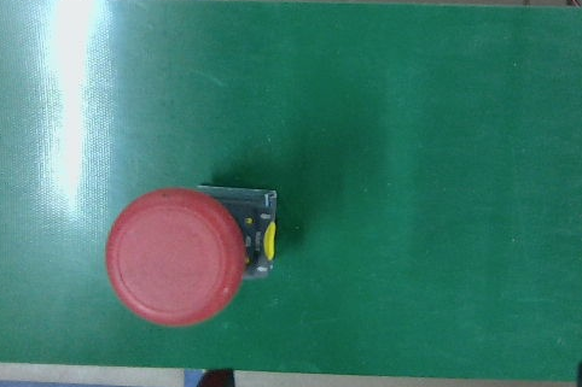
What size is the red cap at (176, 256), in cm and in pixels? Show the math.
Real size ≈ 3.8 cm
Edges: (106, 256), (244, 256)
Size in pixels = 244 - 106 = 138 px
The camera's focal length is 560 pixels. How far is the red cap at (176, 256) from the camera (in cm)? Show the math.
Distance = focal length · real size / size in pixels = 560 · 3.8 / 138 = 15.4 cm
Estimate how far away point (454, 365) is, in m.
0.227
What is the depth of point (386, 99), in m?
0.220
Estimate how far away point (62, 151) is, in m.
0.225
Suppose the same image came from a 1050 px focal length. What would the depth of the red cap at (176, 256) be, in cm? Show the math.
Distance = focal length · real size / size in pixels = 1050 · 3.8 / 138 = 28.9 cm
